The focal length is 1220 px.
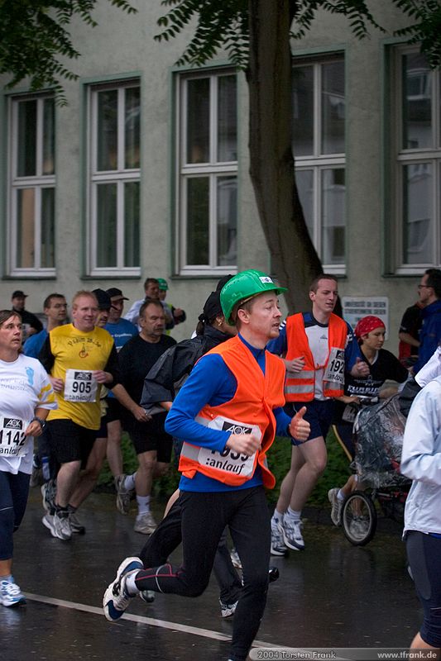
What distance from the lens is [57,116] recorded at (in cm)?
1902

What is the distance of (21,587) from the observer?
805 centimetres

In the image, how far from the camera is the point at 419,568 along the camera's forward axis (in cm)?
500

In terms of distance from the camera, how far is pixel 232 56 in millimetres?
12961

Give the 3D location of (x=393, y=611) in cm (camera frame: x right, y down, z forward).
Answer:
(105, 171, 743)

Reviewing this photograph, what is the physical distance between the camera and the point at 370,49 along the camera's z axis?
15.4m

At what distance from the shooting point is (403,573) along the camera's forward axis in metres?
8.66

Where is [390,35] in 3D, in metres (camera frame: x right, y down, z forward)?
(2.10, -3.64, 15.09)

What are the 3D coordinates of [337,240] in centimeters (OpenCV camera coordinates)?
(155, -120, 1625)

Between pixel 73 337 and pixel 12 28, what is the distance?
4.12 metres

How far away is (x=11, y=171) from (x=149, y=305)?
1067 cm

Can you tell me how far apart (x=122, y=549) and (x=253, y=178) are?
13.6ft

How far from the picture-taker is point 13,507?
25.4 ft

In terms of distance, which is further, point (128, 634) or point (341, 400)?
point (341, 400)

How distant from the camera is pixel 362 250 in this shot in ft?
51.3

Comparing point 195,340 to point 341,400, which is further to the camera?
point 341,400

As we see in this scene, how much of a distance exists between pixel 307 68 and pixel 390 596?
9.85m

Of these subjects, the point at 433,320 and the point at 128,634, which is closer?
the point at 128,634

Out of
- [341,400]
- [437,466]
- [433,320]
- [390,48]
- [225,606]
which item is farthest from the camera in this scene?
[390,48]

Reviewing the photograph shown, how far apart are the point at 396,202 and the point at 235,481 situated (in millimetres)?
10297

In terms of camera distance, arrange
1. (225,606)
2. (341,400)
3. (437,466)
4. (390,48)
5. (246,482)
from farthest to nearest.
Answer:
(390,48) → (341,400) → (225,606) → (246,482) → (437,466)

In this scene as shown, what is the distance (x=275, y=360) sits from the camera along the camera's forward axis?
19.6 feet

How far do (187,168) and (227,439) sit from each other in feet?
41.0
